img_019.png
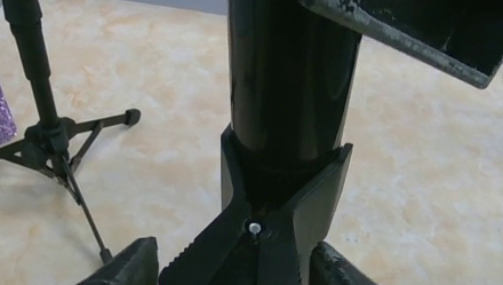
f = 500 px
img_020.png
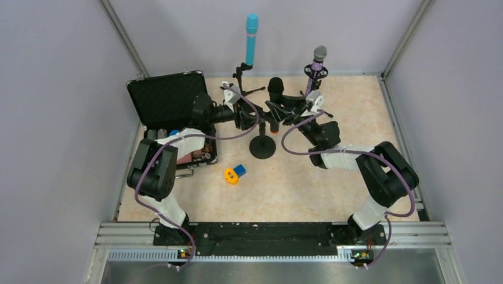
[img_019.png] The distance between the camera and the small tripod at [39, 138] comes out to 39.5 centimetres.
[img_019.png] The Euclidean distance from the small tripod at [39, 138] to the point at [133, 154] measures 10.5 centimetres.
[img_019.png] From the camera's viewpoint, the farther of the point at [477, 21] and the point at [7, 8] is the point at [7, 8].
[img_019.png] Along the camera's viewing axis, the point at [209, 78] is 59.2 centimetres out.
